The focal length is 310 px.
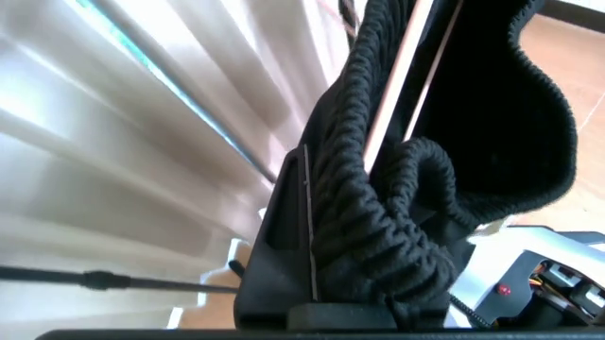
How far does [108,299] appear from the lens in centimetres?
91.0

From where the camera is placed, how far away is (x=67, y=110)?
0.567m

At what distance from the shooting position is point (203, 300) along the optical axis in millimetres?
1358

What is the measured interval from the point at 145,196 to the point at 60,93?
350 mm

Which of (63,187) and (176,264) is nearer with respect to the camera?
(63,187)

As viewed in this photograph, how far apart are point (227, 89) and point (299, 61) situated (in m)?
0.293

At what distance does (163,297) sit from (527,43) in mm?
1876

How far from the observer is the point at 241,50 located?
0.779 meters

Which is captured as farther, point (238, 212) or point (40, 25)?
point (238, 212)

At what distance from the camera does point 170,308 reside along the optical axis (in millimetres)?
1238

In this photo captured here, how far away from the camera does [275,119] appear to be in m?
1.089

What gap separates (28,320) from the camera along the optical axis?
747 mm

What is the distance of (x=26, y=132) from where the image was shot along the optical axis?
53.6 centimetres

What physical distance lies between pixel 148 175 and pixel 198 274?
0.632 metres

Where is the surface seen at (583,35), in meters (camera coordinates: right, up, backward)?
(1.225, 0.592, -1.308)

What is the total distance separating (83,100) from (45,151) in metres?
0.121

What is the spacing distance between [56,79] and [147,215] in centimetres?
44.7

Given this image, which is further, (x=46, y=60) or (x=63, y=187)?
(x=63, y=187)

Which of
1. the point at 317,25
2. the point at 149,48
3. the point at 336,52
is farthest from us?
the point at 336,52

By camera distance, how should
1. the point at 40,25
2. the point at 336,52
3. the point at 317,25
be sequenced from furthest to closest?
the point at 336,52
the point at 317,25
the point at 40,25

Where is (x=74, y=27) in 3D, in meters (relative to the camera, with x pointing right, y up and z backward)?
(-0.372, 0.238, -0.499)

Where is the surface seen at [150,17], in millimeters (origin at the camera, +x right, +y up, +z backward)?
(-286, 297, -582)

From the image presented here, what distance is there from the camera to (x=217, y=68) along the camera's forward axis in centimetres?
80.1
